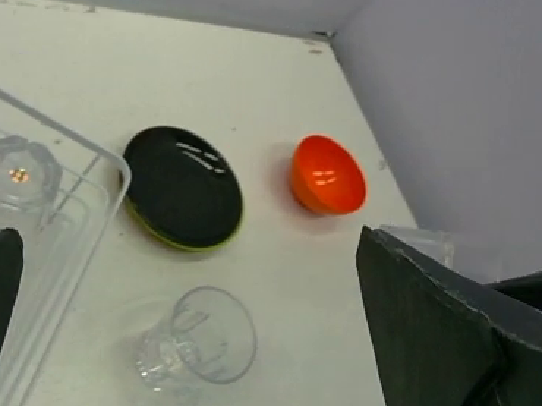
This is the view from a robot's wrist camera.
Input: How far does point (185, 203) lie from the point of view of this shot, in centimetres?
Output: It's roughly 61.7 centimetres from the lens.
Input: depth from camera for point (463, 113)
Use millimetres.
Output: 868 millimetres or so.
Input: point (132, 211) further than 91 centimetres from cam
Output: no
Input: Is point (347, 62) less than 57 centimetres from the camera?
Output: no
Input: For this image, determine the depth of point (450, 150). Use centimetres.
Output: I'd estimate 88.9 centimetres.
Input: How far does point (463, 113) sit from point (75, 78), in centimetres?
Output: ~56.0 centimetres
